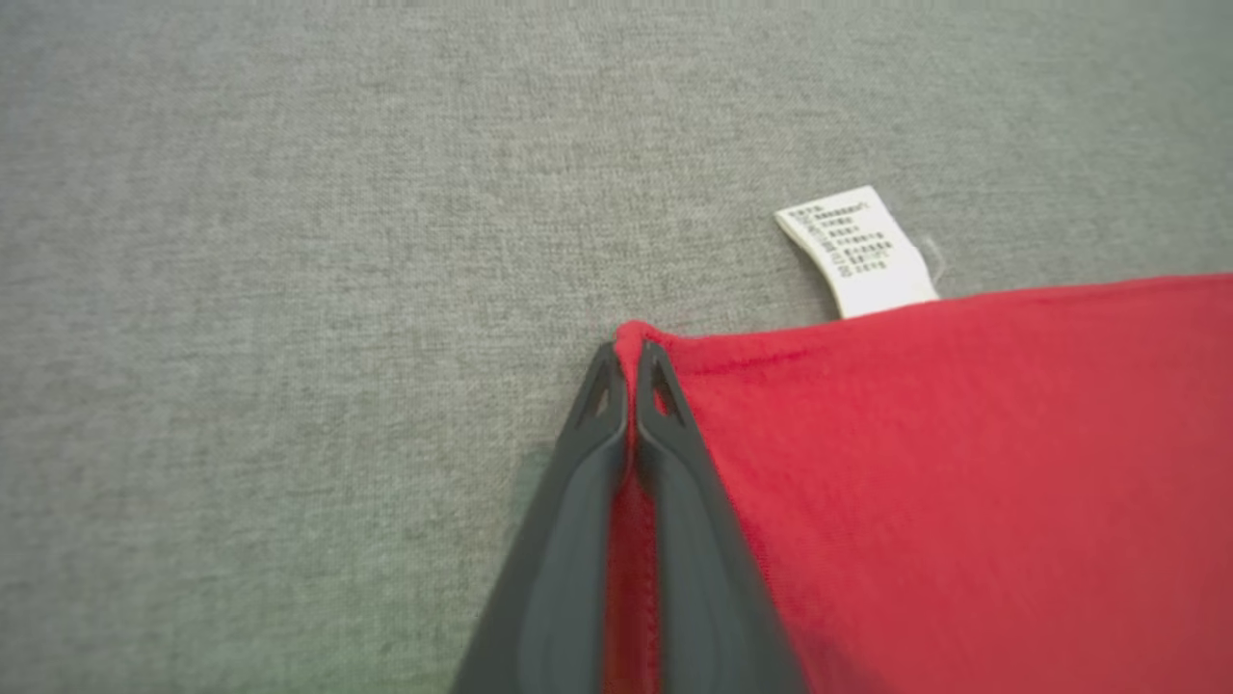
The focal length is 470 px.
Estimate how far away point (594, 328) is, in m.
0.09
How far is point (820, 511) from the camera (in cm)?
8.4
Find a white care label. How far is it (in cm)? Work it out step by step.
Pixel: (862, 248)
Edges: (822, 199), (895, 306)
Span in the image = sqrt((895 - 822)**2 + (306 - 199)**2) = 130 px
Real span ~ 3.0 cm
Distance from the camera = focal length * real span / span in the image = 470 * 3.0 / 130 = 10.8 cm
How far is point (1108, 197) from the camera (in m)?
0.12
